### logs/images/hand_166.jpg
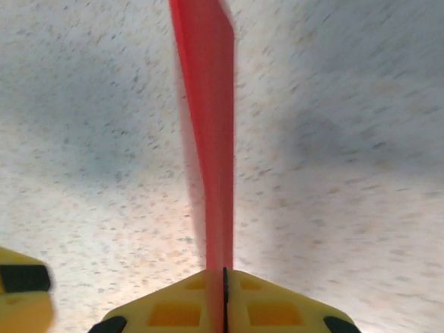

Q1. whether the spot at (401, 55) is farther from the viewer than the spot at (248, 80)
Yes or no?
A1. No

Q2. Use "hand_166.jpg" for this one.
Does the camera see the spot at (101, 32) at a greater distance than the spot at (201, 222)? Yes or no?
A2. Yes

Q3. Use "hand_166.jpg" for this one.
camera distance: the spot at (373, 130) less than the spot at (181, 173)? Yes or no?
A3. Yes

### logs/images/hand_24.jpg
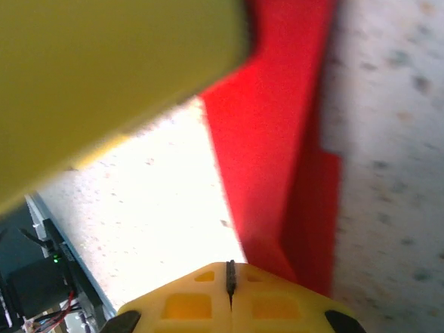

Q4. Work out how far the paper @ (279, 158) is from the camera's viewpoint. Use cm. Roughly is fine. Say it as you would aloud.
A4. Seven centimetres

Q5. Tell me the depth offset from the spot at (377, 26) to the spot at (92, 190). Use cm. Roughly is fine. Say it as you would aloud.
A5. Seventeen centimetres

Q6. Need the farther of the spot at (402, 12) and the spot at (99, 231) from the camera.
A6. The spot at (99, 231)

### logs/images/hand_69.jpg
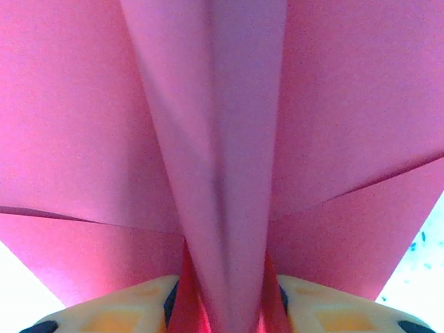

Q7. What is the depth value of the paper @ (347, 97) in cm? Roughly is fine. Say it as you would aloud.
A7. Eight centimetres

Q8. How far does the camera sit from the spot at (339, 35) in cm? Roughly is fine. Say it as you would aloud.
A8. Seven centimetres

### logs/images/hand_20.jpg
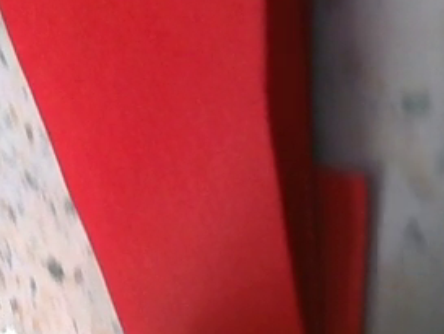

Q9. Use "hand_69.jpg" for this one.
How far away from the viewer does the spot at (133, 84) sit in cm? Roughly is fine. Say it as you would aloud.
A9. Eight centimetres

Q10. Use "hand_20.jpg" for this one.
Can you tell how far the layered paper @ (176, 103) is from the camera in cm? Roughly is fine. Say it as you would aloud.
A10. Seven centimetres

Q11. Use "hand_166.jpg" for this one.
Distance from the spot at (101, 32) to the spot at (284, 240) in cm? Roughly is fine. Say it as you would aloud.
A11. Twenty centimetres

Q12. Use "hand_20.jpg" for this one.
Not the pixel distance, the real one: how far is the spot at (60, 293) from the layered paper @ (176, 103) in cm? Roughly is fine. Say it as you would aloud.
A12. Four centimetres

